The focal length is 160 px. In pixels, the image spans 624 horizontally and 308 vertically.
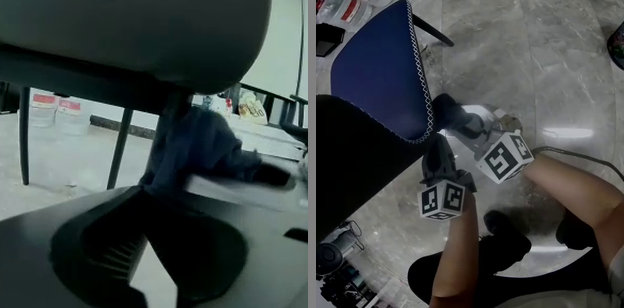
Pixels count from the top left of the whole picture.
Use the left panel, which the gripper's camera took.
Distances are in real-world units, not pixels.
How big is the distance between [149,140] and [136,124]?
20.0 centimetres

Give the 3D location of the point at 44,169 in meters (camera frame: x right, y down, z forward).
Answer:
(-0.465, 0.089, 0.628)

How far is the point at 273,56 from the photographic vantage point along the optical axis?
4.930 ft

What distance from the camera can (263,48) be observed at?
147.0cm

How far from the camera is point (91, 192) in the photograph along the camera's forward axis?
609 millimetres

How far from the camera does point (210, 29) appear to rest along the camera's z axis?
0.261 feet

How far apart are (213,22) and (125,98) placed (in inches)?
3.66

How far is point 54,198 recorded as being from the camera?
50.8 centimetres

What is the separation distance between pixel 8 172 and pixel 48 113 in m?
0.692

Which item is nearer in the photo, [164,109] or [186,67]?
[186,67]

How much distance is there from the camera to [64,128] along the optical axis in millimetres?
1069

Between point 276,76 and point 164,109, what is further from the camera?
point 276,76

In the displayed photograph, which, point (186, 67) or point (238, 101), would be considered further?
point (238, 101)

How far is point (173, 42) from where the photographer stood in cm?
9.1

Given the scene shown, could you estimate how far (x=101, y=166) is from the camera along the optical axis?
2.692ft

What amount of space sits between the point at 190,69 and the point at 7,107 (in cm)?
157.2

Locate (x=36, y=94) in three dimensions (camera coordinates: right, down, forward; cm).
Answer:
(-83.5, -37.5, 91.5)
